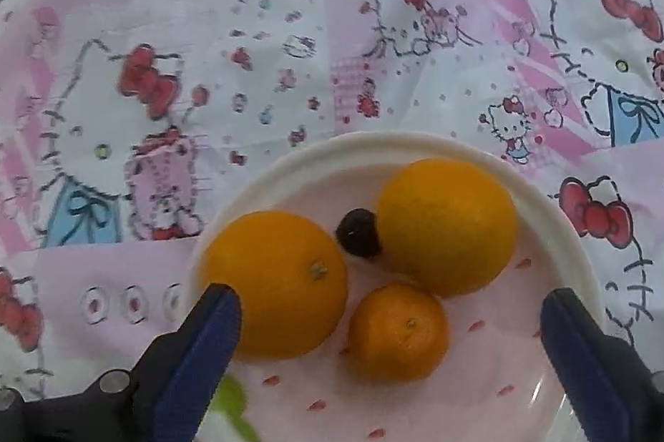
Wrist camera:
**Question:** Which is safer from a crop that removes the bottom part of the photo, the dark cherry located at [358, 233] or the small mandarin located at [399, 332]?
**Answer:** The dark cherry

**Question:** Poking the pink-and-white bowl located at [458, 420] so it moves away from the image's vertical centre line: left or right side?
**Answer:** Left

